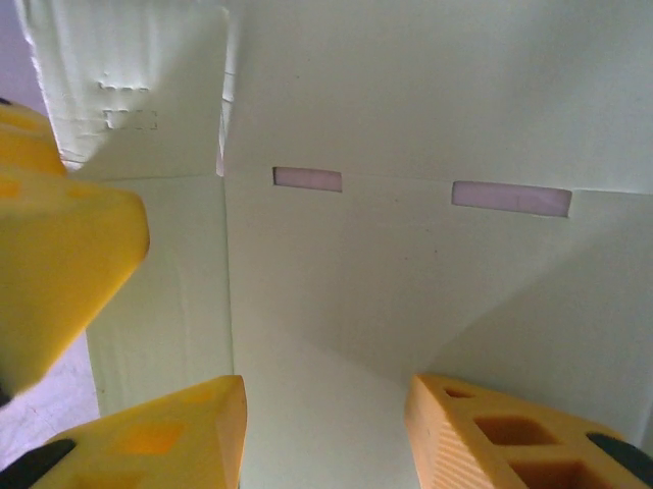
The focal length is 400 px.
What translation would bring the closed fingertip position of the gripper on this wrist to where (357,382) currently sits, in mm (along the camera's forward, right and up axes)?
(7, 7, 1)

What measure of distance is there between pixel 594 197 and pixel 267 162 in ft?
0.221

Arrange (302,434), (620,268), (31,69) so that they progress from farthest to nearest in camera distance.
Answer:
(31,69), (302,434), (620,268)

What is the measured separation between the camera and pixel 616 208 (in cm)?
6.4

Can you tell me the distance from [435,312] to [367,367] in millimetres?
24

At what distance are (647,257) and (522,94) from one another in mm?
33

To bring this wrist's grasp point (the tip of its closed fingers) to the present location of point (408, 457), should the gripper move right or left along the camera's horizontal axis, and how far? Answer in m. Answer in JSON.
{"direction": "right", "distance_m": 0.020}

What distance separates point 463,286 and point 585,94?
0.039m

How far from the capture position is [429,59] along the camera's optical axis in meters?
0.074

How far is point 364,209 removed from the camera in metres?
0.089

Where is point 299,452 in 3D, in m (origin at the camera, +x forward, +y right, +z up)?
(0.116, -0.006, -0.060)

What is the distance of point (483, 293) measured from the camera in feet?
0.259

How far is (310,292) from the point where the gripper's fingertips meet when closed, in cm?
2.5

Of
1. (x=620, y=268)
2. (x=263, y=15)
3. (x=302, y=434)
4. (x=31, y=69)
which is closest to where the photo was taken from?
(x=620, y=268)

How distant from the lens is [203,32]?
3.41 inches

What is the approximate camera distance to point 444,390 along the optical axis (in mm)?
80

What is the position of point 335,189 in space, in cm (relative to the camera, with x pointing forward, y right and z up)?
(9.1, 0.3, 1.3)

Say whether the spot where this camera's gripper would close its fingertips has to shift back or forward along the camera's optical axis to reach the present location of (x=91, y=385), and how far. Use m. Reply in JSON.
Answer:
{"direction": "forward", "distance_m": 0.096}

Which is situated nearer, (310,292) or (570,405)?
(570,405)

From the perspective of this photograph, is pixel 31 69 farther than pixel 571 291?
Yes

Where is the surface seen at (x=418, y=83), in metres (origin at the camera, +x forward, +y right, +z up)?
(0.076, 0.018, 0.031)

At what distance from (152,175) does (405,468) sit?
9.5 cm

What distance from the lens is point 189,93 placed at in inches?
3.57

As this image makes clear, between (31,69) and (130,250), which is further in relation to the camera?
(31,69)

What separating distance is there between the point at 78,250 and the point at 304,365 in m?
0.062

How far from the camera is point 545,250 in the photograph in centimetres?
7.1

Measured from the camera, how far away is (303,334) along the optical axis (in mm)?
105
